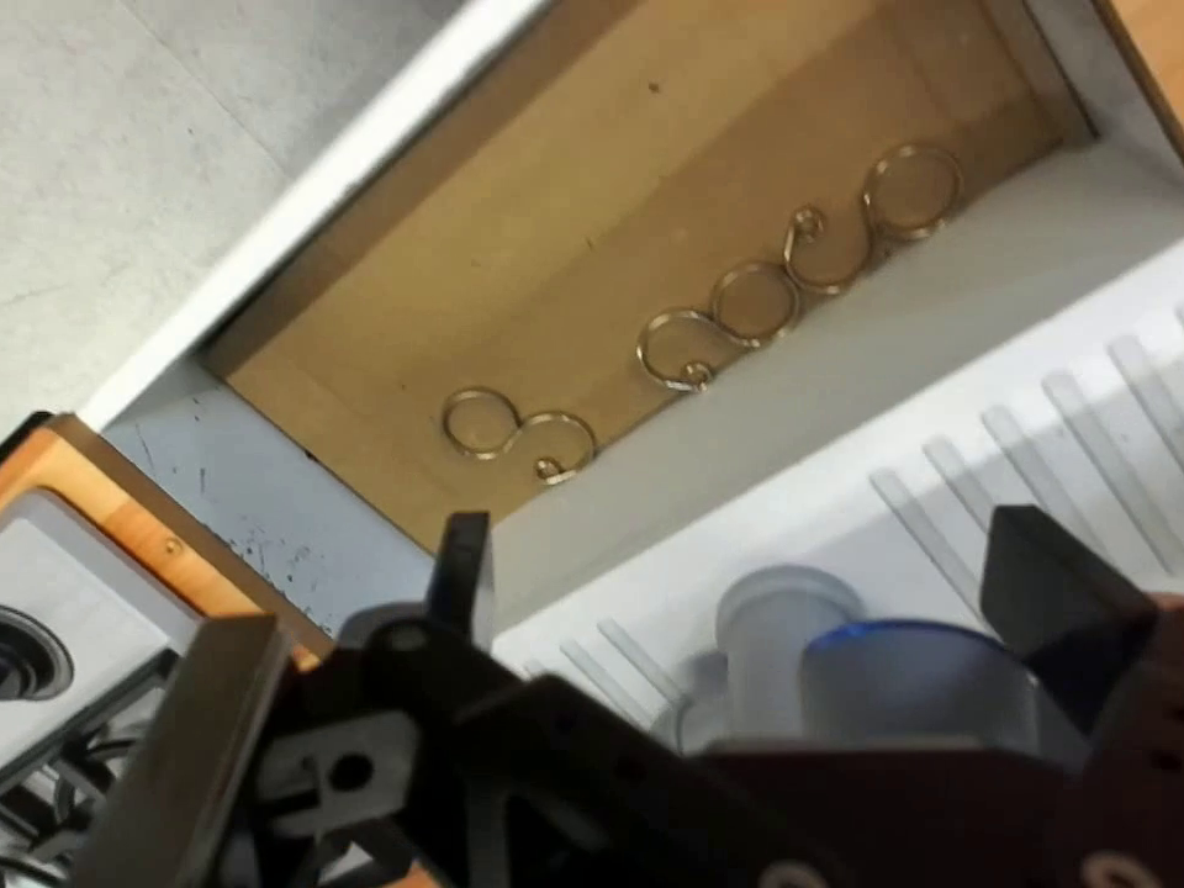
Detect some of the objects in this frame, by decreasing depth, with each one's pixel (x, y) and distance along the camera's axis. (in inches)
metal S hook: [697, 375], 15.0 in
open drawer: [637, 200], 13.4 in

